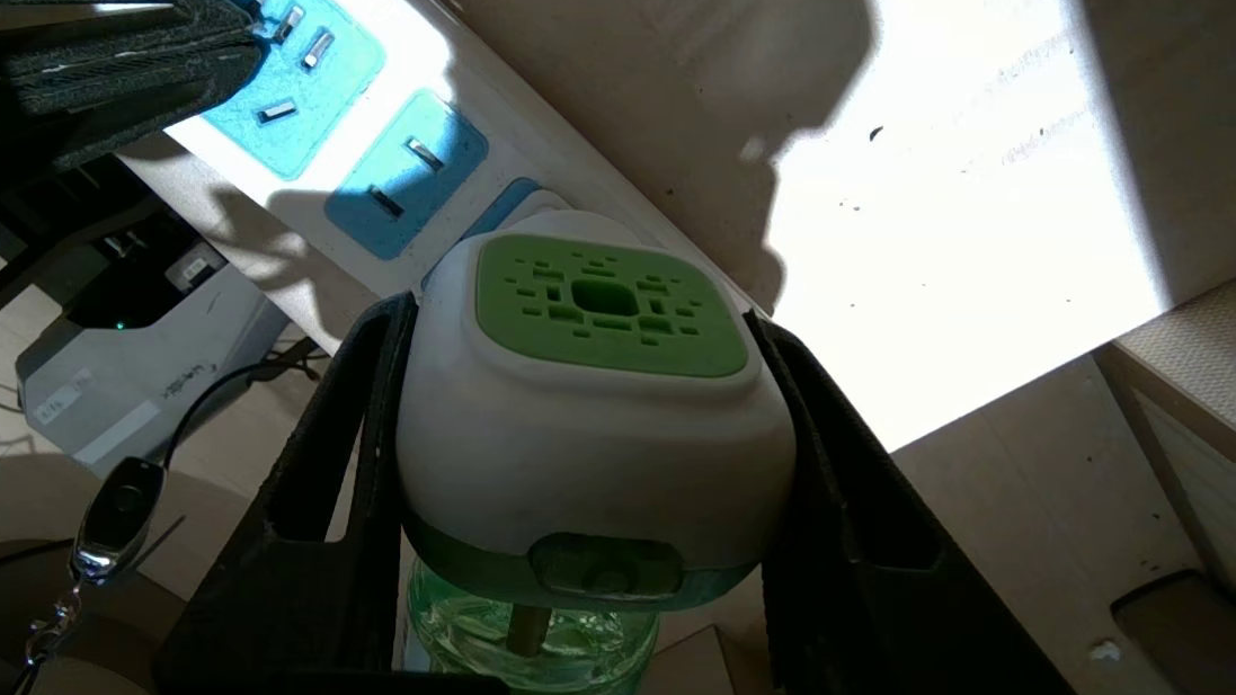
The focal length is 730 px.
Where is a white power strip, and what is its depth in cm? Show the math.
Location: (442, 65)
Opposite edges: (359, 280), (518, 76)
Apparent size = √((518 − 359)² + (280 − 76)²) = 259 px
Actual size ≈ 5.6 cm
Distance from the camera = focal length × actual size ÷ apparent size = 730 × 5.6 ÷ 259 = 15.8 cm
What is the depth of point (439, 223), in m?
0.16
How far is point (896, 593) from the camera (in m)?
0.07
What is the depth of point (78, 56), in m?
0.12
